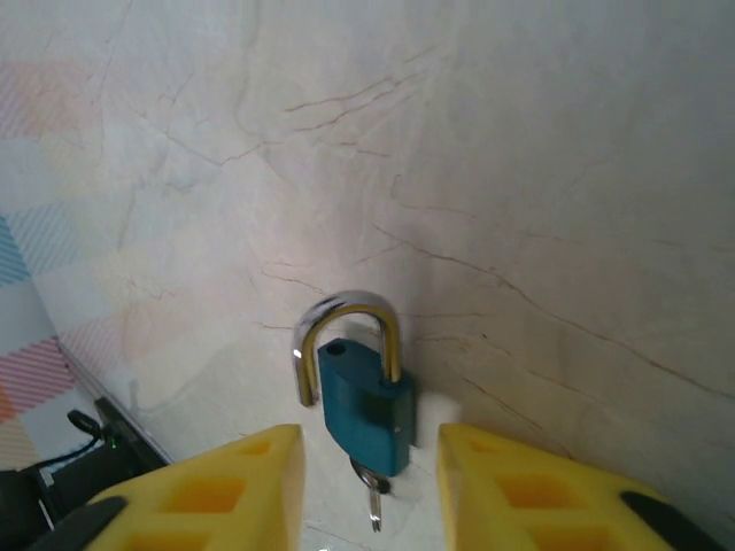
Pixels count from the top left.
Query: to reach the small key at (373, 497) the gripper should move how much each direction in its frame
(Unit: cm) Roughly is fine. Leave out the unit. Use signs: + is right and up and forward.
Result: (+0, -4, +2)
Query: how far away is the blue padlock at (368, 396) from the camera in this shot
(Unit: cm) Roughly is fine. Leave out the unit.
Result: 10
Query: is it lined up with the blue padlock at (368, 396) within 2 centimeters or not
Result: Yes.
